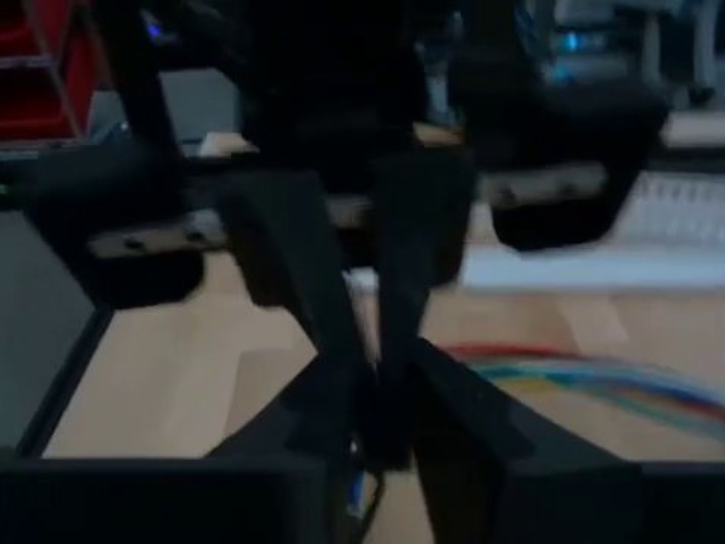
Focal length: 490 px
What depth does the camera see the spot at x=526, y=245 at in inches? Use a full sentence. Along the camera's viewing axis, the spot at x=526, y=245 is 7.7 inches out.
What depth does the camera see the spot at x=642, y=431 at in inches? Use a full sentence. Along the camera's viewing axis, the spot at x=642, y=431 is 13.1 inches out.
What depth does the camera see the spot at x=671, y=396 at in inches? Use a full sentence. Along the camera's viewing axis, the spot at x=671, y=396 is 13.9 inches out.
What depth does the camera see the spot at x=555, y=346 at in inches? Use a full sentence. Along the camera's viewing axis, the spot at x=555, y=346 is 15.1 inches out.
